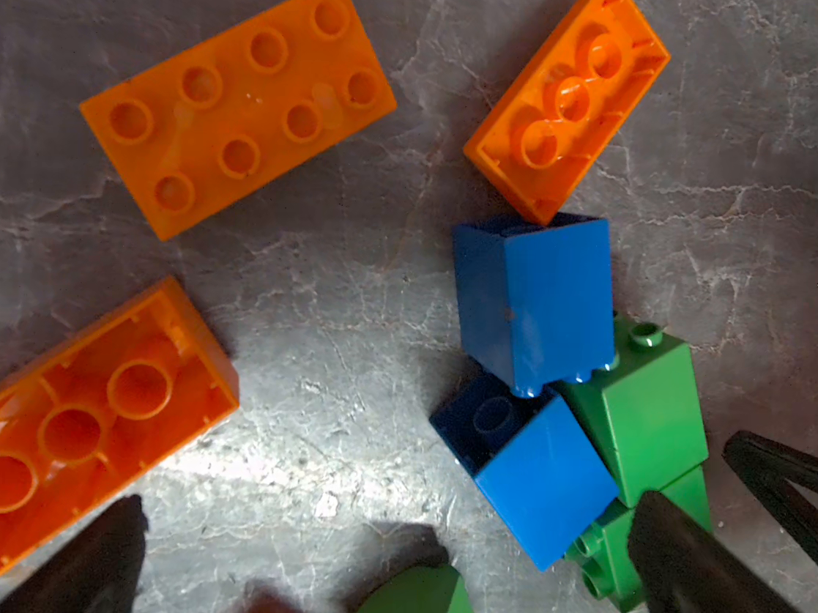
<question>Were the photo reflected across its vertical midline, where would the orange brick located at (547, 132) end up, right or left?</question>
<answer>left</answer>
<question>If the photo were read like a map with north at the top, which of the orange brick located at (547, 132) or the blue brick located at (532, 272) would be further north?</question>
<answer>the orange brick</answer>
